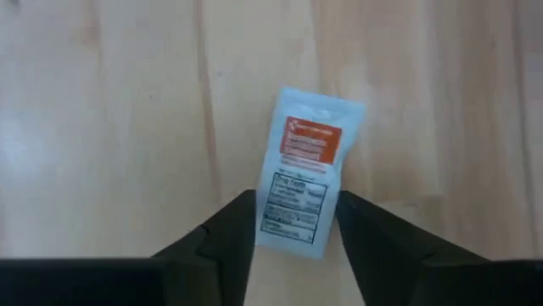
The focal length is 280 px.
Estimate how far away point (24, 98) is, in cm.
11.3
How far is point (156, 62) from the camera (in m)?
0.110
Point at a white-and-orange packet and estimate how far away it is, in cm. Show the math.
Pixel: (303, 170)
Endpoints: (283, 250), (323, 95)
Apparent size = √((323 − 283)² + (250 − 95)²) = 160 px
Physical size ≈ 6.1 cm
Depth = focal length × physical size / apparent size = 280 × 6.1 / 160 = 10.7 cm
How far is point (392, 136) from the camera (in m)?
0.105
